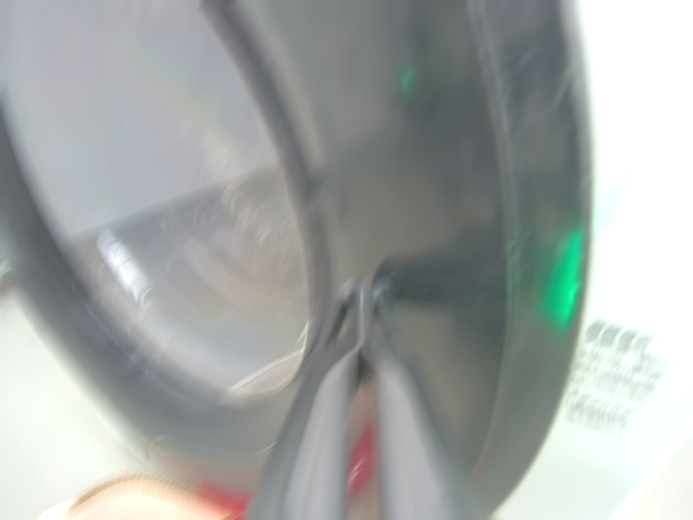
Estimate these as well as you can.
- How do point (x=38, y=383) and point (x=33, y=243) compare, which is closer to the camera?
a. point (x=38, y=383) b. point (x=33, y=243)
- b
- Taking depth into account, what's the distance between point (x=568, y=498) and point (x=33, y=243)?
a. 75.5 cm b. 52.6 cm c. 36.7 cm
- c
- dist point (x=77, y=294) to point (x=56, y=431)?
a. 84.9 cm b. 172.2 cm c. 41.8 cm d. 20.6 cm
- c
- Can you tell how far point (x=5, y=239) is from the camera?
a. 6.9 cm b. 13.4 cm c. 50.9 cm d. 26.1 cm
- d
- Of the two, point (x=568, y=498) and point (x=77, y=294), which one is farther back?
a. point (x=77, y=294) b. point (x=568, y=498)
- a
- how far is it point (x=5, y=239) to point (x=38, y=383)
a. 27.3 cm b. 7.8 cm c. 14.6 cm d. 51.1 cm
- d
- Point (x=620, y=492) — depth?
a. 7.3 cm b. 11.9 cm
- b
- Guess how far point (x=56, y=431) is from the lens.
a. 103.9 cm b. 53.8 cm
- b
